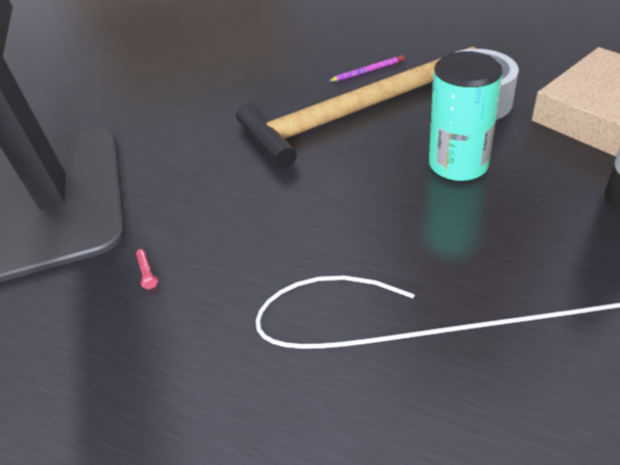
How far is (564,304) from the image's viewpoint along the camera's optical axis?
45.6 centimetres

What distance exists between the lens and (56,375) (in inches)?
18.49

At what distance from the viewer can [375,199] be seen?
0.576 meters

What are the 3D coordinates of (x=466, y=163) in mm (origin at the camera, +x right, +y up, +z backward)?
(163, 72, -558)

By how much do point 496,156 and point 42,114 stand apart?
0.586 metres

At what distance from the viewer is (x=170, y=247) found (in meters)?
0.559

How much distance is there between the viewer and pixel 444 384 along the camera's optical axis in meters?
0.420

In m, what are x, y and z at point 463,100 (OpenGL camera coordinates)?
(0.145, 0.125, -0.507)

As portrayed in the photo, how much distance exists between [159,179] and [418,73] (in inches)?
13.67

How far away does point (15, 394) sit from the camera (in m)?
0.462

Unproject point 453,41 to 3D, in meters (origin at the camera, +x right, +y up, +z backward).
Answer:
(0.216, 0.287, -0.804)

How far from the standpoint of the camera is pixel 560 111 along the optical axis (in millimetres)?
607

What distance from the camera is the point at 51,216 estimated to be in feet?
1.955

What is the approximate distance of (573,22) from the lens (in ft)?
2.666
